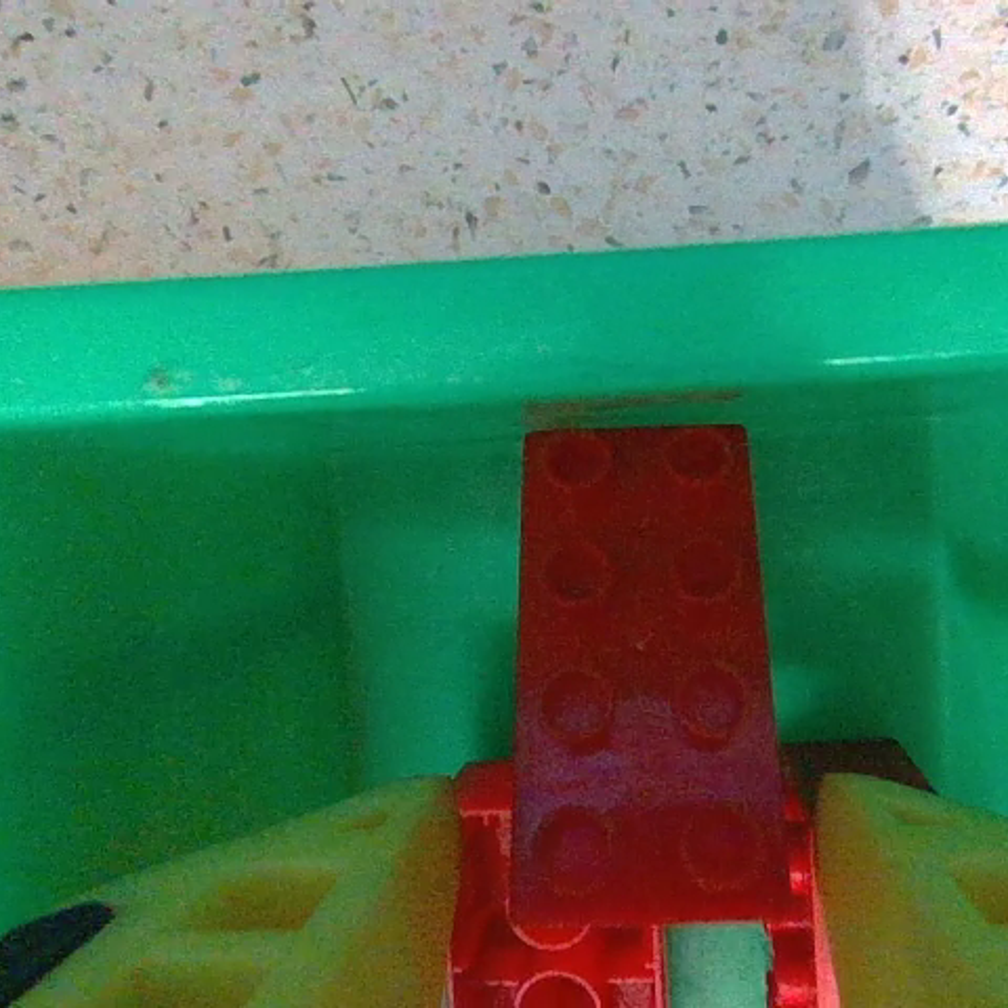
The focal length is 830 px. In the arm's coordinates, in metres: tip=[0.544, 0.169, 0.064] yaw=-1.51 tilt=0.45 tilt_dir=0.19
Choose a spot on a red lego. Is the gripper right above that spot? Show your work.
Red lego: pixel (643, 649)
Where the gripper would land: (636, 817)
Gap right in the image ≈ 0.000 m
Gap up in the image ≈ 0.020 m
Image right, in the arm's axes = (cos(yaw), sin(yaw)) = (cos(-1.51), sin(-1.51)) = (0.061, -0.998)
Image up, in the arm's axes = (-sin(yaw), cos(yaw)) = (0.998, 0.061)
Move = gap right × image right + gap up × image up = 0.000 × (0.061, -0.998) + 0.020 × (0.998, 0.061) = (0.020, 0.001) m
Target = tip + move = (0.544, 0.169) + (0.020, 0.001) = (0.564, 0.170) m
Distance to move = √(0.020² + 0.001²) = 0.02002 m
Lined up (within 0.02 m)? 0.02002 ≥ 0.02, so no
